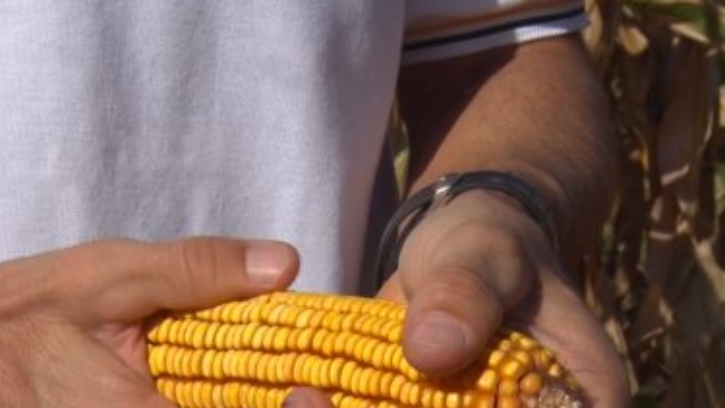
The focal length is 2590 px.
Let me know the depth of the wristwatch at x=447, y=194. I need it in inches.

Maybe 37.9 inches.

